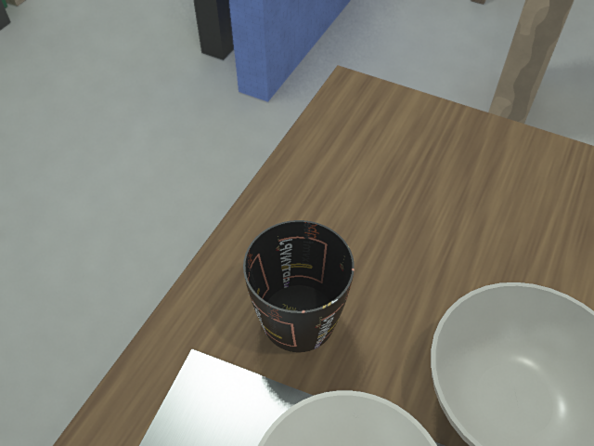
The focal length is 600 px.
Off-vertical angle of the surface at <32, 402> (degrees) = 90
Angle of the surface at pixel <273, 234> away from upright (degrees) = 3
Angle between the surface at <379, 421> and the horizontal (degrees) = 49
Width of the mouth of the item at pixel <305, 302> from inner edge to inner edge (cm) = 7
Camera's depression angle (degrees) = 52
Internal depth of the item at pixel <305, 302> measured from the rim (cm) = 7
